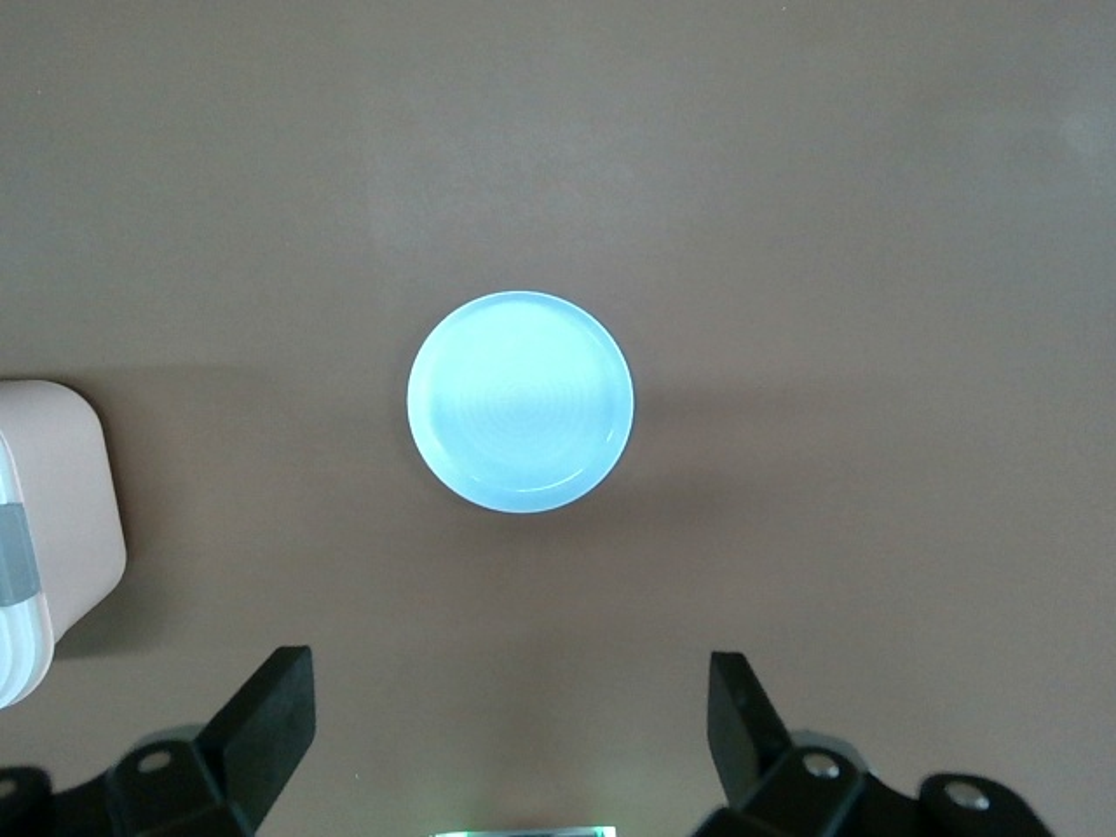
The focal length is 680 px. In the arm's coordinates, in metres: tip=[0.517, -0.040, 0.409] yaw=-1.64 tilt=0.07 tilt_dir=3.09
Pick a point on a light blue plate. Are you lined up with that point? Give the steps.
Light blue plate: pixel (520, 400)
Spot straight below the gripper: (543, 402)
Gap right in the image ~ -0.019 m
Gap up in the image ~ 0.003 m
Image right, in the arm's axes = (cos(yaw), sin(yaw)) = (cos(-1.64), sin(-1.64)) = (-0.069, -0.998)
Image up, in the arm's axes = (-sin(yaw), cos(yaw)) = (0.998, -0.069)
Move = gap right * image right + gap up * image up = -0.019 * (-0.069, -0.998) + 0.003 * (0.998, -0.069) = (0.004, 0.019) m
Target = tip + move = (0.517, -0.040) + (0.004, 0.019) = (0.521, -0.021) m
Distance to move = sqrt(0.004**2 + 0.019**2) = 0.019 m
Lined up (within 0.02 m)? 0.019 < 0.02, so yes
